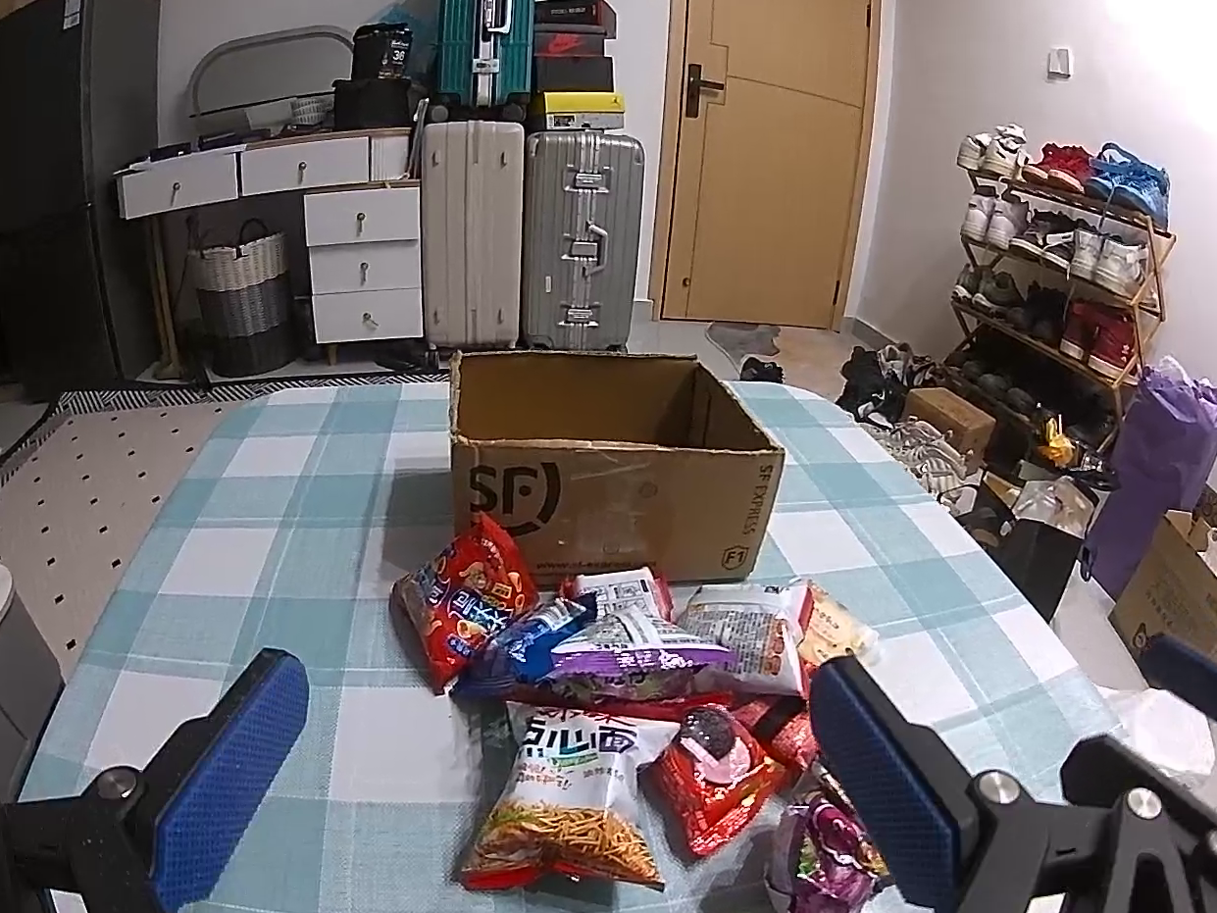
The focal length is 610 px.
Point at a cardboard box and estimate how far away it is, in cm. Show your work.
Pixel: (619, 466)
Opposite edges: (451, 467), (783, 467)
Apparent size = 783 − 451 = 332 px
True size ≈ 23.4 cm
Distance = focal length × true size / apparent size = 610 × 23.4 / 332 = 43.0 cm
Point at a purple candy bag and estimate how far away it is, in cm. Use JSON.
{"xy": [822, 887], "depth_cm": 21.1}
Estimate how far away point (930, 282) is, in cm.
214.1
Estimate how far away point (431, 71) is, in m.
1.73
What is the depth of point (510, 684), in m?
0.33
